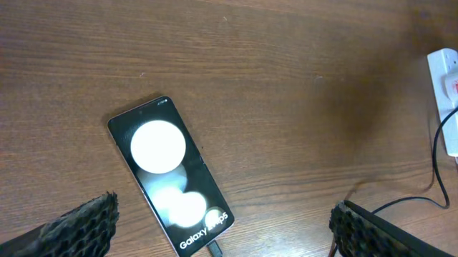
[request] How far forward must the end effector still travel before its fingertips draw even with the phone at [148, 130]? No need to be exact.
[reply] Roughly 15 cm
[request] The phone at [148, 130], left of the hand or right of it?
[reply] Left
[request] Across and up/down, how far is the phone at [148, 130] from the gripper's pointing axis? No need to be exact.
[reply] Left: 8 cm, then down: 4 cm
